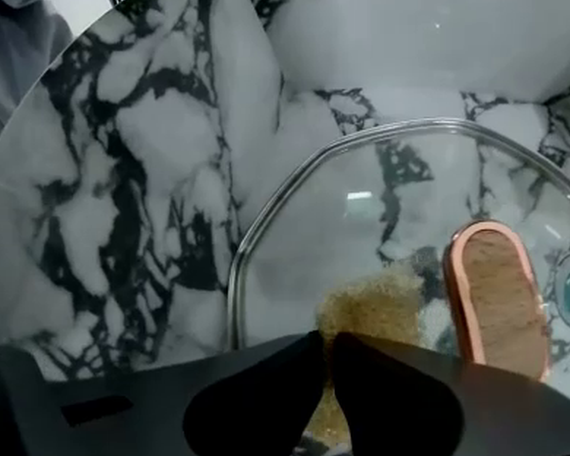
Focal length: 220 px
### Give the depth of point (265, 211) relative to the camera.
About 18.2cm from the camera.

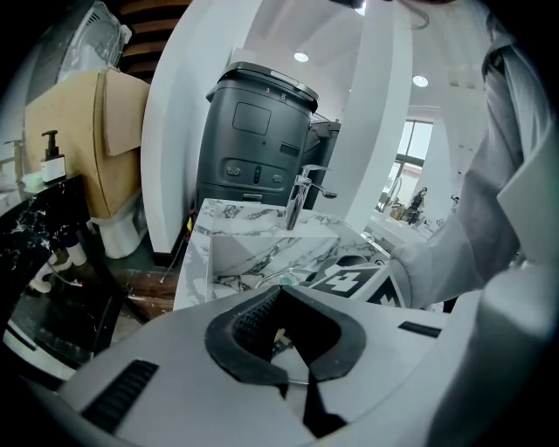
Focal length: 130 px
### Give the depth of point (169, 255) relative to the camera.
About 57.4cm from the camera.

